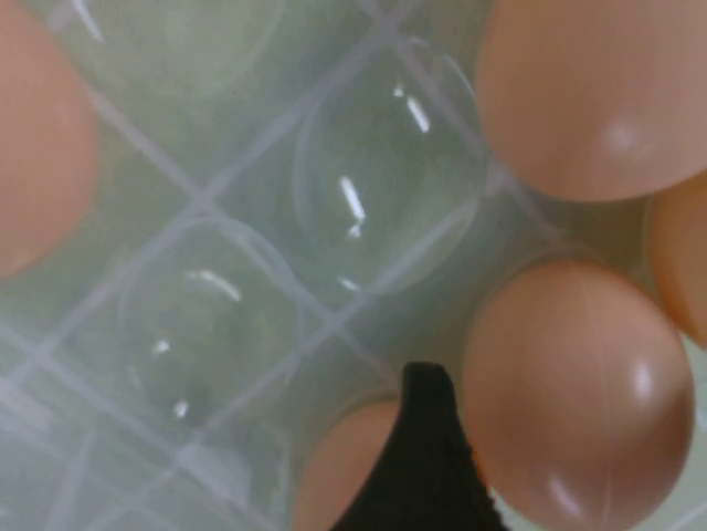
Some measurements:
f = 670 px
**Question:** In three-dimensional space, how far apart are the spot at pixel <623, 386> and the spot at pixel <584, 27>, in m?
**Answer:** 0.063 metres

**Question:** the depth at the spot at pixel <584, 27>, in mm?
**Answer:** 102 millimetres

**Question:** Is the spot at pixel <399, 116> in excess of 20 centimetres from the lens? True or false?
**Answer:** False

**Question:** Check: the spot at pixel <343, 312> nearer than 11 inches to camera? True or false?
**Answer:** True

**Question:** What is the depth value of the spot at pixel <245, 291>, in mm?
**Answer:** 155 millimetres

